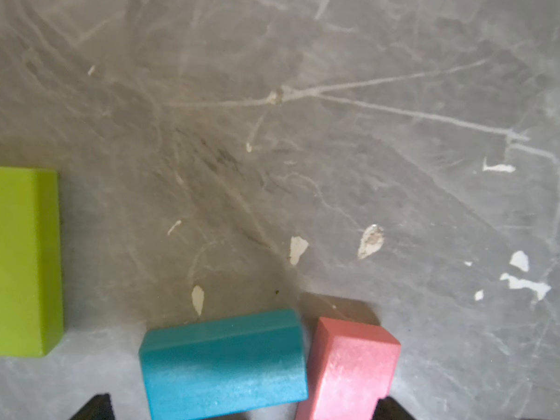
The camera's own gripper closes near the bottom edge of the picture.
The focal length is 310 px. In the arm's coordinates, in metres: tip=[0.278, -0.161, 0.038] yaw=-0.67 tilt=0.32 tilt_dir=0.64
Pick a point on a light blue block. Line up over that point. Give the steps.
Light blue block: pixel (221, 367)
Going straight down, the gripper lands at: (232, 375)
Gap right in the picture ~ -0.005 m
Gap up in the picture ~ 0.003 m
Picture right, in the arm's axes = (cos(yaw), sin(yaw)) = (cos(-0.67), sin(-0.67)) = (0.784, -0.621)
Picture up, in the arm's axes = (-sin(yaw), cos(yaw)) = (0.621, 0.784)
Move = gap right * picture right + gap up * picture up = -0.005 * (0.784, -0.621) + 0.003 * (0.621, 0.784) = (-0.002, 0.005) m
Goal = tip + move = (0.278, -0.161) + (-0.002, 0.005) = (0.276, -0.156) m
Length of the move = sqrt((-0.002)**2 + 0.005**2) = 0.005 m
Lined up already (within 0.02 m)? 0.005 < 0.02, so yes
